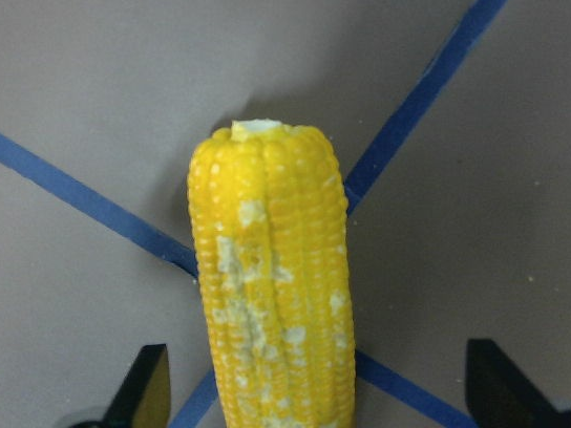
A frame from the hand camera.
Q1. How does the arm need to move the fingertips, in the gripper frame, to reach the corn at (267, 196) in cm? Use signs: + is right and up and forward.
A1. (-1.5, 5.4, -1.2)

